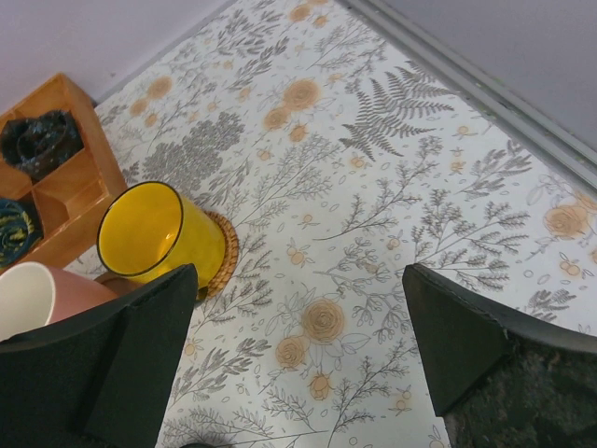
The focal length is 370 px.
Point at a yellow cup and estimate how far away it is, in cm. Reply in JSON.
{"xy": [154, 234], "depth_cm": 37.9}
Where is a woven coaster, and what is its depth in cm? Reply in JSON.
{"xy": [229, 255], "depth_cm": 37.6}
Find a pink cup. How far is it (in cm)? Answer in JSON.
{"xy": [42, 292], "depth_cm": 33.7}
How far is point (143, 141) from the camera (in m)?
0.485
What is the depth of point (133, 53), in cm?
54.9
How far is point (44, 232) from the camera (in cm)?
40.7
